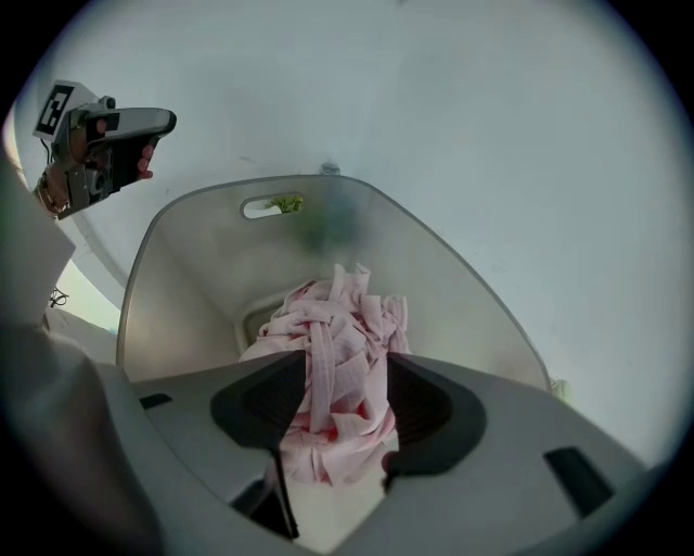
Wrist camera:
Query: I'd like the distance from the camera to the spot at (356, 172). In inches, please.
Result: 21.7 inches.
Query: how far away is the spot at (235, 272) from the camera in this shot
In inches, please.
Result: 9.1 inches.
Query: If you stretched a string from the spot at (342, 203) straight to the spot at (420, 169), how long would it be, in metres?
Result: 0.286 metres.
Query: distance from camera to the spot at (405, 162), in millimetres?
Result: 393 millimetres.
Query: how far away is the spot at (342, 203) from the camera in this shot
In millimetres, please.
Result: 245 millimetres.
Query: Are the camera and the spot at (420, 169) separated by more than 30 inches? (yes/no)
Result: No.
